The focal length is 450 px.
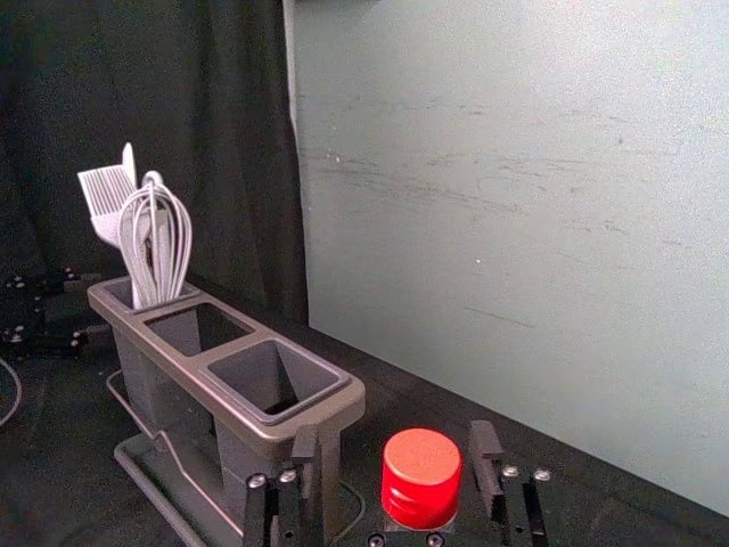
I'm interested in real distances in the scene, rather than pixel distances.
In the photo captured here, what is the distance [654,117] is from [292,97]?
25.67 inches

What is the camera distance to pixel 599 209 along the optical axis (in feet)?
2.034

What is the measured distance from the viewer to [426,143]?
0.764m

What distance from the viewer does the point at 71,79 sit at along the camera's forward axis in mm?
723

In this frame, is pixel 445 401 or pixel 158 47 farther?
pixel 158 47

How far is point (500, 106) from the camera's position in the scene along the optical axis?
66.6 centimetres

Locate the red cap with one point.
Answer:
(422,476)

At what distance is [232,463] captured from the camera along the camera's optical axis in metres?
0.242

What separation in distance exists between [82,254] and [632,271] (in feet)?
2.998

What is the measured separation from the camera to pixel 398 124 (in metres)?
0.789

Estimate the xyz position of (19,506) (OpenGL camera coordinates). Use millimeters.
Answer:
(-262, -177, -340)

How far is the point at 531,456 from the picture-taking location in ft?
1.313

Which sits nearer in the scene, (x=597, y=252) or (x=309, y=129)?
(x=597, y=252)

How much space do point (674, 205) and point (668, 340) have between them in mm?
186

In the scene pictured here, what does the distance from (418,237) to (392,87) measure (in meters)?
0.268

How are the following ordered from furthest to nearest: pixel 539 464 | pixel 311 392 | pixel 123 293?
pixel 539 464 > pixel 123 293 > pixel 311 392

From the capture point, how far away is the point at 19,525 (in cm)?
32.6

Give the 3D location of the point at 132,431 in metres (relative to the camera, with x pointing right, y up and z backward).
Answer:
(-0.217, -0.148, -0.418)
